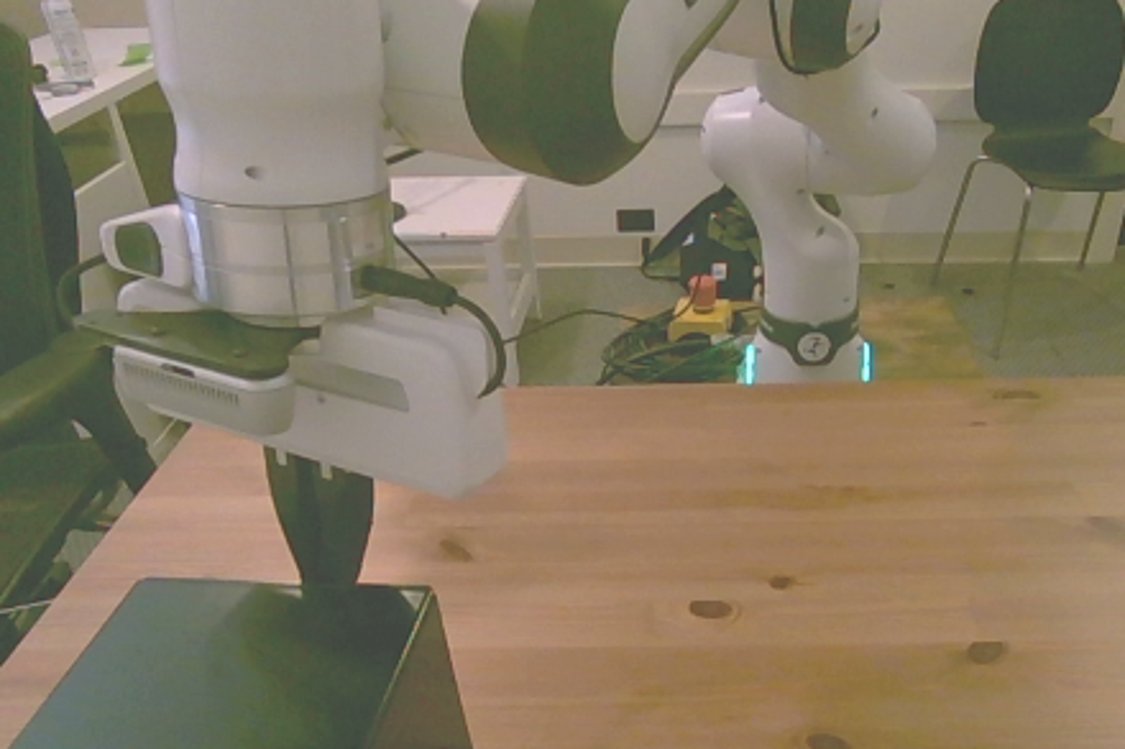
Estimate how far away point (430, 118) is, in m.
0.44
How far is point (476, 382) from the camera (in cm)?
42.3
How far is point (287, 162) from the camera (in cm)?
38.6
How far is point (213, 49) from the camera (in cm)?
36.3
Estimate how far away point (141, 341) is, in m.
0.48
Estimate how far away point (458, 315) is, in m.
0.41
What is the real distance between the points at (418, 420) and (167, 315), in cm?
14.3
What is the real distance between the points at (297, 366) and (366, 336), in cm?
4.8
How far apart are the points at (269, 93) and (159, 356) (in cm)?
16.6
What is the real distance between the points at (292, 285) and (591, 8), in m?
0.16
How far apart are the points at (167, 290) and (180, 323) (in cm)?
2.7
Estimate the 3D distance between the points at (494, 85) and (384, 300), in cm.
9.9
